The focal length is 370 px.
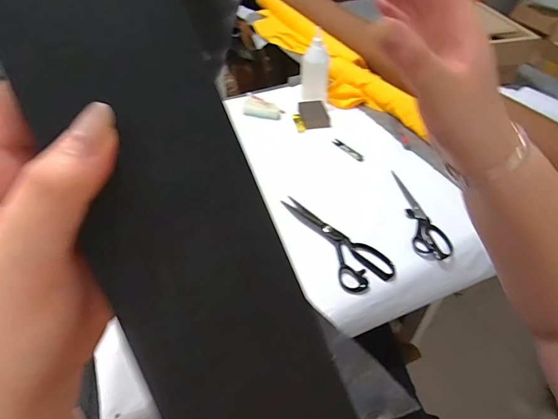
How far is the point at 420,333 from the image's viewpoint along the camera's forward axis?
2.874 feet

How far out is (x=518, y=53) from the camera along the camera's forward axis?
995 mm

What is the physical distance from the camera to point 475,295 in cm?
76.7

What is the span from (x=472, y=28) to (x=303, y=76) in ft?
2.684

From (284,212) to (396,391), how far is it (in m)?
0.543

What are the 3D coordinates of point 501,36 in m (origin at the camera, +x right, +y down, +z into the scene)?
(0.638, -0.494, 1.011)

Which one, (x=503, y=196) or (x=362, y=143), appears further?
(x=362, y=143)

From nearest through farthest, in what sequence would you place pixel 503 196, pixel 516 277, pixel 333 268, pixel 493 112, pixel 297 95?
pixel 493 112 → pixel 503 196 → pixel 516 277 → pixel 333 268 → pixel 297 95

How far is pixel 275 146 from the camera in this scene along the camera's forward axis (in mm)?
930

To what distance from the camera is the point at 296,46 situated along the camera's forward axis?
1.329m

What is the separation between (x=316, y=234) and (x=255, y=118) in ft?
1.368

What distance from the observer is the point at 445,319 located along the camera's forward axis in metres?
0.832

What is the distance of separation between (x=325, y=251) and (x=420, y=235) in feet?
0.611

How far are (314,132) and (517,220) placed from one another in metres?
0.679

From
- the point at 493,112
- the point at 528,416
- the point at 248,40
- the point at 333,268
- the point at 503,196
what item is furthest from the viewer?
the point at 248,40

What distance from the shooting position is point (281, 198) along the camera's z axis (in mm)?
756

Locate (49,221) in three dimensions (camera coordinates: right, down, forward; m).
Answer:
(-0.077, 0.004, 0.130)

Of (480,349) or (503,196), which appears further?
(480,349)

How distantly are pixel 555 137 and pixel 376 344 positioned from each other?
57.6 cm

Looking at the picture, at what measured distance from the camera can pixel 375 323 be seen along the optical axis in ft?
1.938

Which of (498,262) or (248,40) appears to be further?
(248,40)

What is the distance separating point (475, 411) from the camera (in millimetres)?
822

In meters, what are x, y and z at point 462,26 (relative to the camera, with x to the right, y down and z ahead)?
(0.120, -0.119, 0.231)
